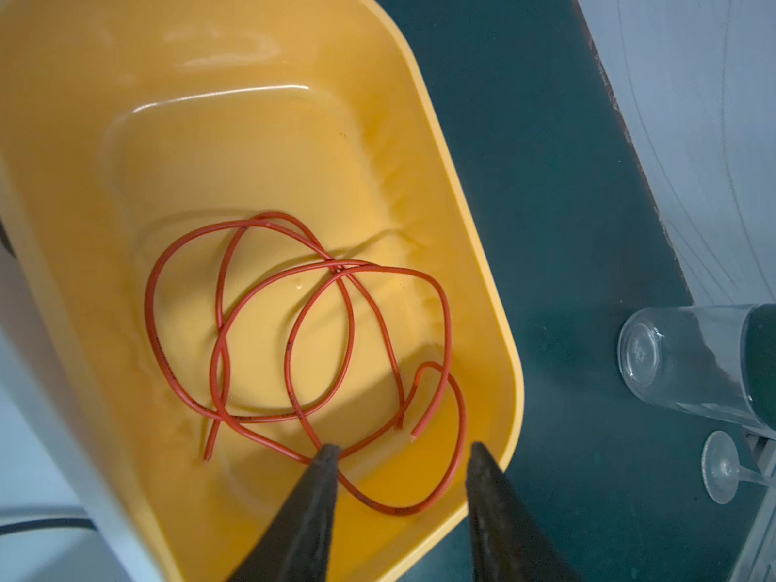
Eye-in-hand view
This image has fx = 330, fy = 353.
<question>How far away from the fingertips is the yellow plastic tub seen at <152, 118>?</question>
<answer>Distance is 7.4in.</answer>
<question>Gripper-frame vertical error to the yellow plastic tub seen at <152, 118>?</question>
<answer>Go 3.2in up.</answer>
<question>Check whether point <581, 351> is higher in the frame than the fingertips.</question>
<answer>Yes.</answer>
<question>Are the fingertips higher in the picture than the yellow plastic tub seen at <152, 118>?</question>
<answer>No.</answer>
